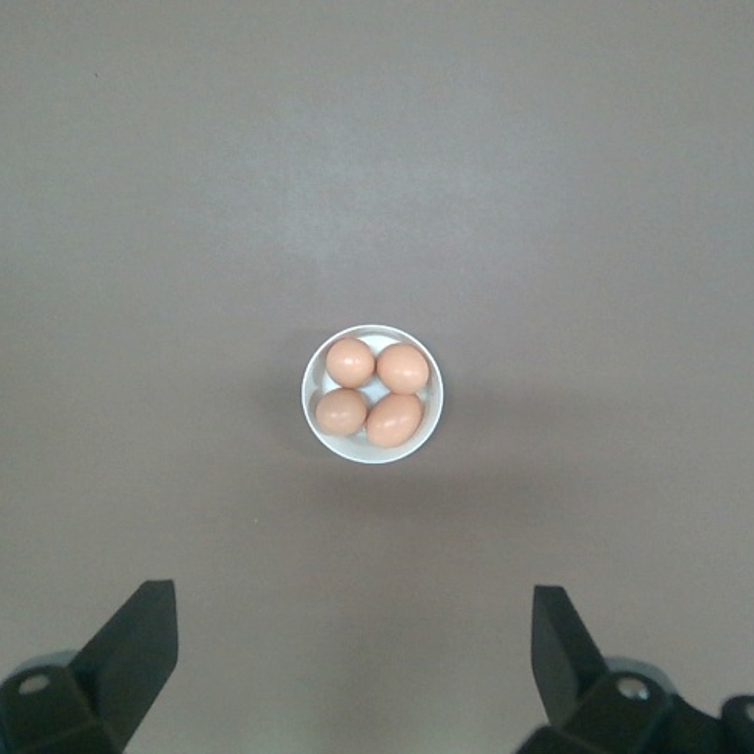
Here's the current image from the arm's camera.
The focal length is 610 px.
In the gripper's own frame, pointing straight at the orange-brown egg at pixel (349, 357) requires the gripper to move up.
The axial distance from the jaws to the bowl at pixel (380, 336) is 38.4 centimeters.
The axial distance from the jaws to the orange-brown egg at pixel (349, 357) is 34.6 centimeters.
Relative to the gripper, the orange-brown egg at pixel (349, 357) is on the left.
